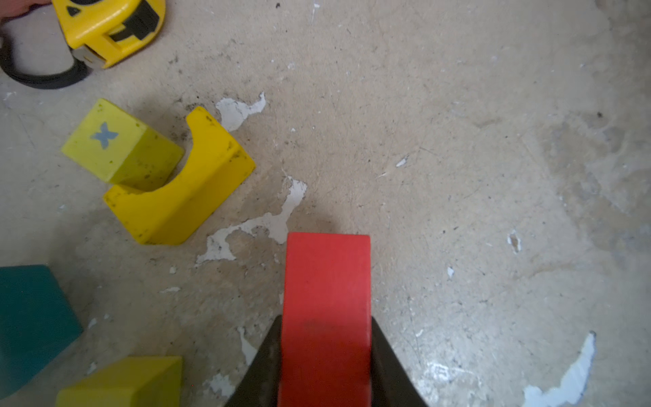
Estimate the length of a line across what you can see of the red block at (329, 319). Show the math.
Actual size ~ 2.9 cm
Edge pixels: (282, 319), (370, 320)
Size in the image = sqrt((370 - 282)**2 + (320 - 319)**2) = 88 px
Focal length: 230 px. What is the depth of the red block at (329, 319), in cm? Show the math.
Depth = focal length * actual size / size in the image = 230 * 2.9 / 88 = 7.6 cm
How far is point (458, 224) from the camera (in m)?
0.123
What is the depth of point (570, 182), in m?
0.126
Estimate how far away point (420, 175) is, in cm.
12.8
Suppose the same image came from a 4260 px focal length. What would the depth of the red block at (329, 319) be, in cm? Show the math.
Depth = focal length * actual size / size in the image = 4260 * 2.9 / 88 = 140.4 cm
